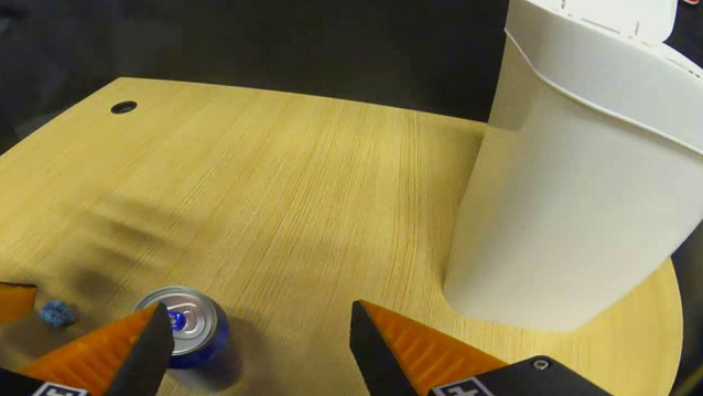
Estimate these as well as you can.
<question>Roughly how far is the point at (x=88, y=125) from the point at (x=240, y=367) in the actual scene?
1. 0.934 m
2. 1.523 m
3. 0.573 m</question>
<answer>3. 0.573 m</answer>
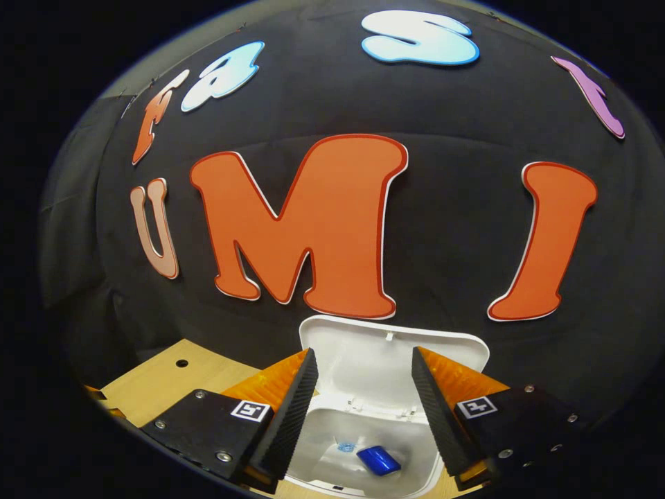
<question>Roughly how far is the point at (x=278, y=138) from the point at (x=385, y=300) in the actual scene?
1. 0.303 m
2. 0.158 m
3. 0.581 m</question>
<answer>1. 0.303 m</answer>
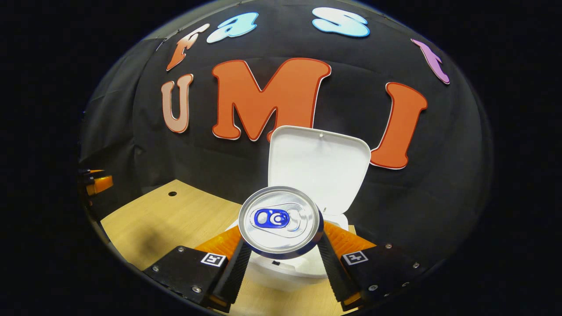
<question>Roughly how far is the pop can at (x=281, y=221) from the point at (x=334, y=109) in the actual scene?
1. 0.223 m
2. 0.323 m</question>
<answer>2. 0.323 m</answer>
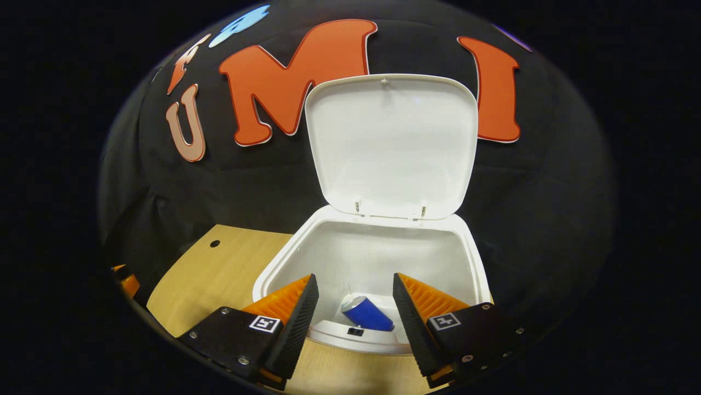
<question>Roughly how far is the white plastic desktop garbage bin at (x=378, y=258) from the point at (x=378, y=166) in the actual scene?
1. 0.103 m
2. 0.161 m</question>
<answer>2. 0.161 m</answer>
